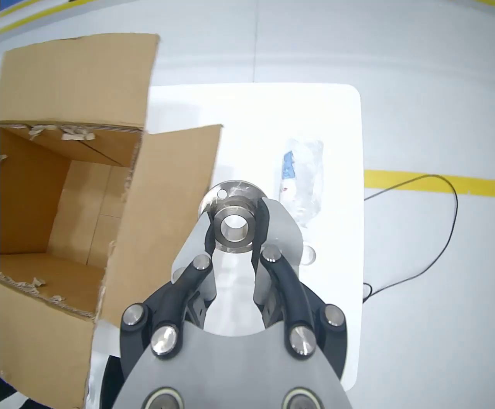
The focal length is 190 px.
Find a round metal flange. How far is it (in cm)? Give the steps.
Position in the image: (232, 198)
Edge pixels: (219, 249), (238, 180)
Span in the image = √((238 − 219)² + (249 − 180)²) = 72 px
Physical span ≈ 5.1 cm
Depth = focal length × physical span / span in the image = 190 × 5.1 / 72 = 13.5 cm
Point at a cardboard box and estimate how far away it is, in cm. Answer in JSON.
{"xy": [91, 83], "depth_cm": 23.2}
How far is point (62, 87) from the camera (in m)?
0.237
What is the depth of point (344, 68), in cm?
103.9
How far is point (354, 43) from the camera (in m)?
1.076
